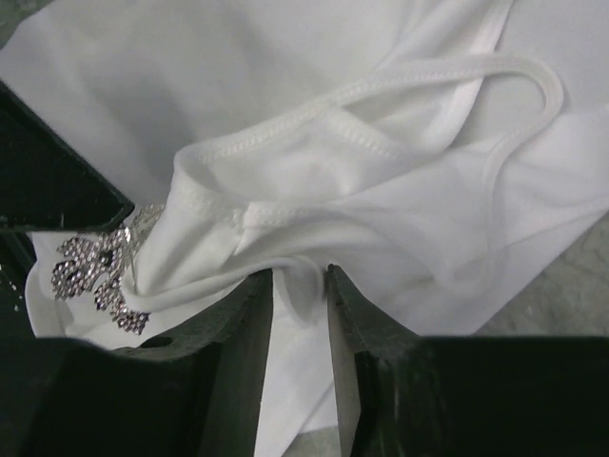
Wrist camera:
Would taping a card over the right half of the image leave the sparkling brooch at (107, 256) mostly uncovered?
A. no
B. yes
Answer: B
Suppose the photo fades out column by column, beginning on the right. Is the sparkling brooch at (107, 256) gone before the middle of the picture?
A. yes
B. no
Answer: B
